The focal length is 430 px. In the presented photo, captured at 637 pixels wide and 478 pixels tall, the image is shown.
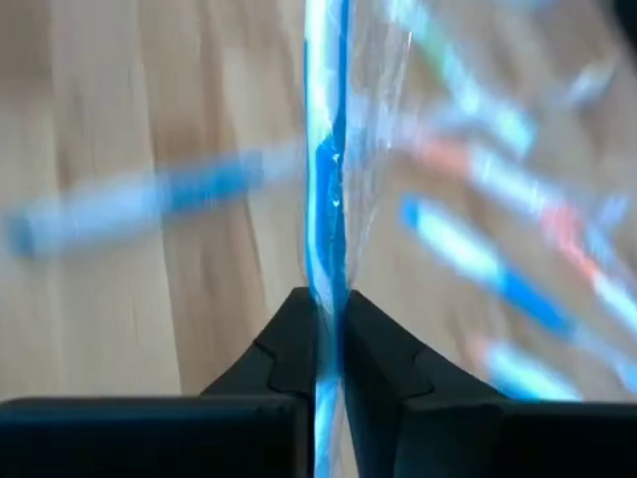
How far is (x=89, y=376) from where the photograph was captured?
0.537ft

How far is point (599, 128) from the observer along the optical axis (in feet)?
1.100

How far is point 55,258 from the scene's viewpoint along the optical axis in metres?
0.175

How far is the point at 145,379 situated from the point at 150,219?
7.1cm

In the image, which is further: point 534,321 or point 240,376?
point 534,321

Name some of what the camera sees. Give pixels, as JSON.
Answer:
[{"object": "blue toothbrush", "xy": [324, 158]}]

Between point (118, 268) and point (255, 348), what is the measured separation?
0.134 metres

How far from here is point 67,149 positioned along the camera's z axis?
193mm

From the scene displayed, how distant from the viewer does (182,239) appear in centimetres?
19.7

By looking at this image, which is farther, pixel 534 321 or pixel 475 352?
pixel 534 321

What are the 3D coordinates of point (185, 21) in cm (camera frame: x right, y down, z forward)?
(-7.7, -12.6, 24.4)

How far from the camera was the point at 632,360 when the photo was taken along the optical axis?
260 millimetres

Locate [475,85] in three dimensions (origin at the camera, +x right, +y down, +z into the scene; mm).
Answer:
(108, -106, 305)

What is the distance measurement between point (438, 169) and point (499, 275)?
7.1cm

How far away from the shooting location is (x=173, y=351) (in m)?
0.178

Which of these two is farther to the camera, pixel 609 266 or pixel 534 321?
pixel 609 266

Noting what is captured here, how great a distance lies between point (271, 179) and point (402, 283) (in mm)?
87

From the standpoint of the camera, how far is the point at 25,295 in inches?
6.53
